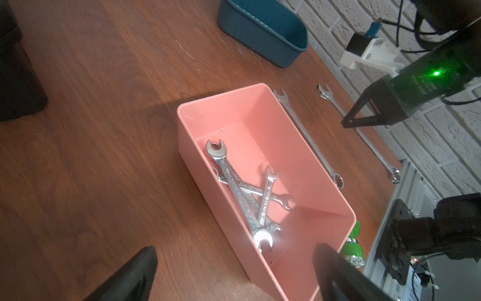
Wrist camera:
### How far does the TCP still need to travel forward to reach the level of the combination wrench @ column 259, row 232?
10.7 centimetres

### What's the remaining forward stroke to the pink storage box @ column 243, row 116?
24.6 centimetres

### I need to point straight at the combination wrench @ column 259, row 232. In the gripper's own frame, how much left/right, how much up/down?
3.2 centimetres to the right, 12.0 centimetres down

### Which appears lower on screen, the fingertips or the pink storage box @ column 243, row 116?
the fingertips

